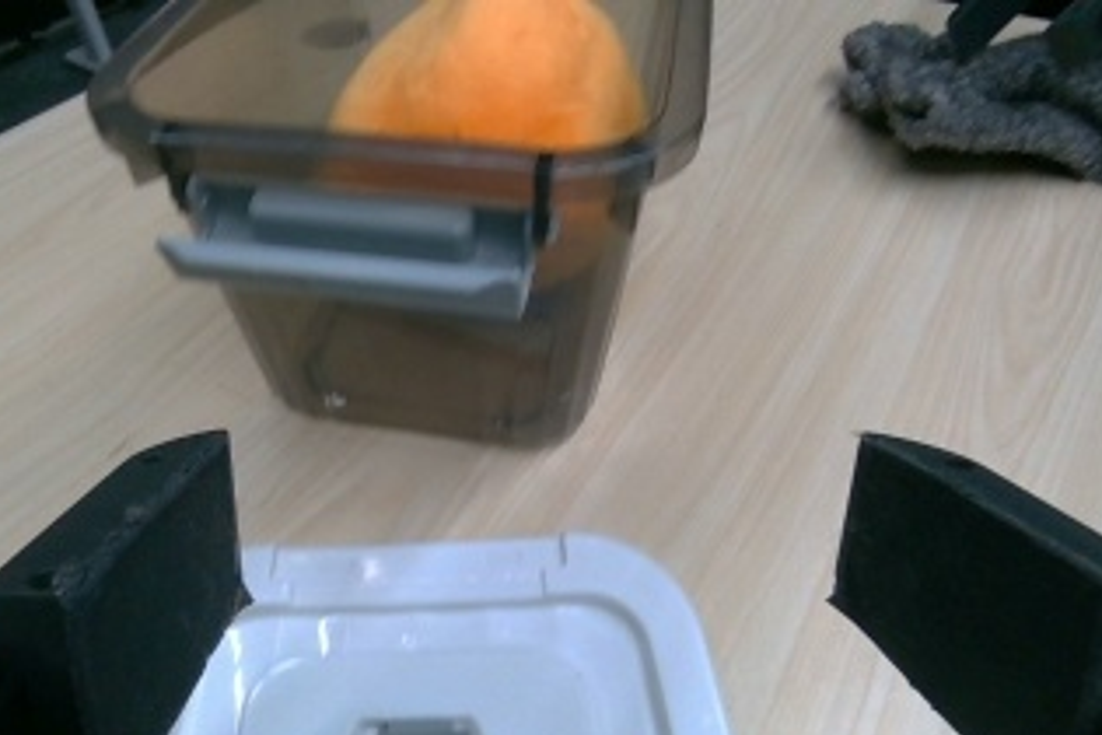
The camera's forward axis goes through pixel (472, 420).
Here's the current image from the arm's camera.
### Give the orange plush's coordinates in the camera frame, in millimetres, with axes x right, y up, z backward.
(8, 121, -263)

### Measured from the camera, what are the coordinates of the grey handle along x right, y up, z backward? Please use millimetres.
(-16, 42, -191)

